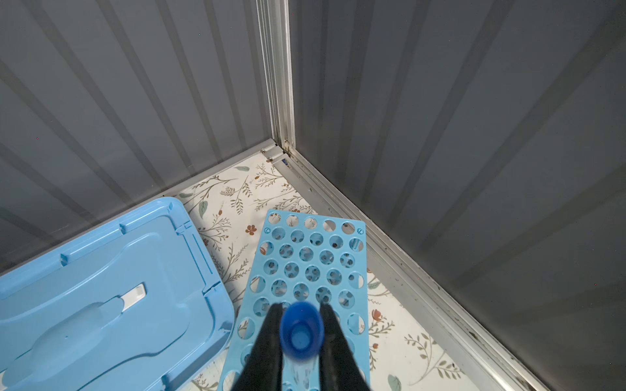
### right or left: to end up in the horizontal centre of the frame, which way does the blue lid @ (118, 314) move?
right

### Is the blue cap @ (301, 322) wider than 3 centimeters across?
no

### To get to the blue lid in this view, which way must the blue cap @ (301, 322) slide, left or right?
left

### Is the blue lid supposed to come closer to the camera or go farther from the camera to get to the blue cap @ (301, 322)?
closer

